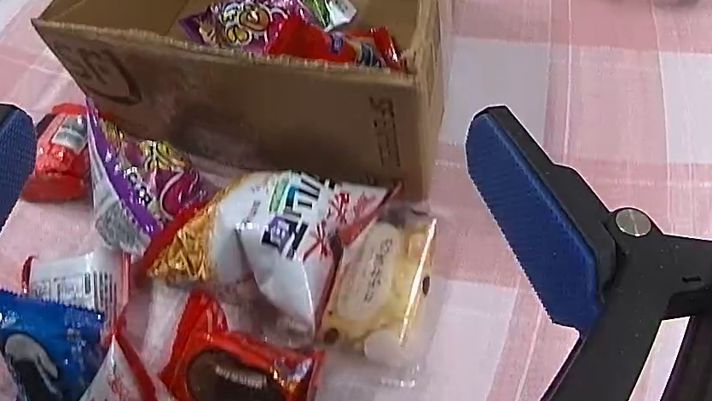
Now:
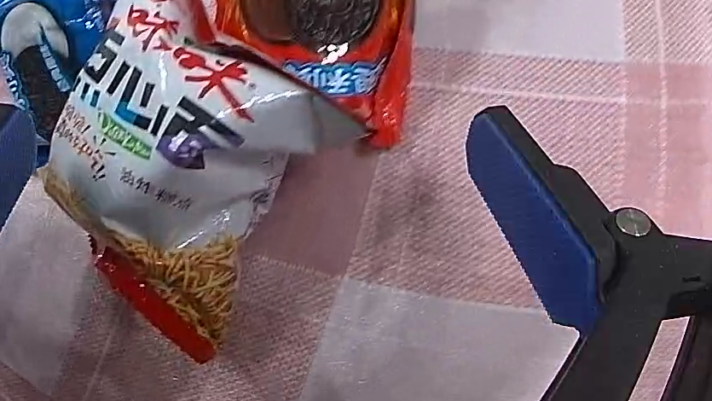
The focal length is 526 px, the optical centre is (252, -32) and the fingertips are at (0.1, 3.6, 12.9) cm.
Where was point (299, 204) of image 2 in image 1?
out of view
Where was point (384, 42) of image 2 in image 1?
out of view
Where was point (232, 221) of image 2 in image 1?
out of view
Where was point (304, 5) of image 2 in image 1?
[230, 395]
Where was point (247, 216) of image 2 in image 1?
out of view
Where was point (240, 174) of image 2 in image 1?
out of view
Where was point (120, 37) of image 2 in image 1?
out of view
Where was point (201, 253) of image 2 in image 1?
out of view
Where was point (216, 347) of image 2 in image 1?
out of view
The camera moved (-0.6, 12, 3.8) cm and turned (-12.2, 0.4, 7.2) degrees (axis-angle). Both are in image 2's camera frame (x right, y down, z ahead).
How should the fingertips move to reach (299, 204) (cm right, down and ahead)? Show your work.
In image 1: out of view, so can't triangulate
Estimated depth ~ 14.2 cm
Right of the camera ~ 1.4 cm
Down from the camera ~ 6.9 cm
Offset = (right, down, depth) - fingertips = (1.4, 6.9, 14.2) - (0.1, 3.6, 12.9) = (1.3, 3.3, 1.3) cm
Between the fingers? no
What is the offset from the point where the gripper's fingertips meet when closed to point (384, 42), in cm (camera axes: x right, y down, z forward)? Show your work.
In image 1: out of view, so can't triangulate
Estimated depth ~ 13.9 cm
Right of the camera = (x - centre x) * depth / focal length = (384 - 252) * 13.9 / 526 = 3.5 cm
Down from the camera = (y - centre y) * depth / focal length = (42 - (-32)) * 13.9 / 526 = 2.0 cm
Offset = (right, down, depth) - fingertips = (3.5, 2.0, 13.9) - (0.1, 3.6, 12.9) = (3.4, -1.6, 1.0) cm
Between the fingers? maybe
